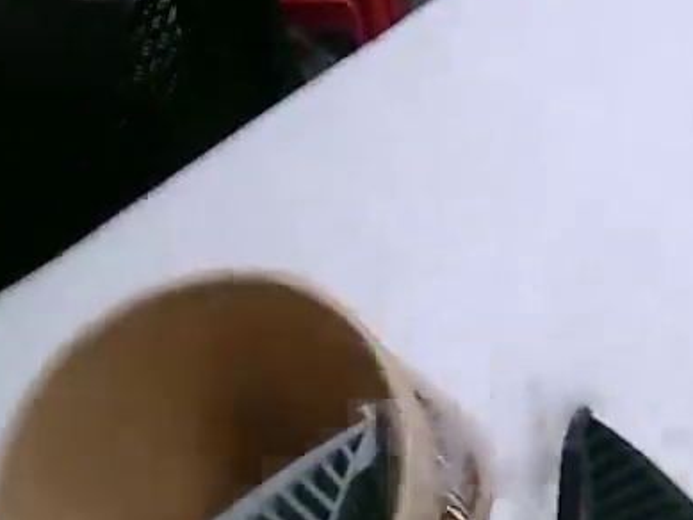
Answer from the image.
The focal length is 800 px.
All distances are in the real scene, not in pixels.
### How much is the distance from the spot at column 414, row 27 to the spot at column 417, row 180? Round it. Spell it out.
Eight centimetres

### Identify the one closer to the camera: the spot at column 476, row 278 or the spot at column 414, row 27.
The spot at column 476, row 278

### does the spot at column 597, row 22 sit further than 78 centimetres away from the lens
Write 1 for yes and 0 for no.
0

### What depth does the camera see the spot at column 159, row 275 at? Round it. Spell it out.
Thirty-five centimetres

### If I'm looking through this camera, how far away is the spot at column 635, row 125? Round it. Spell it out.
Thirty-one centimetres

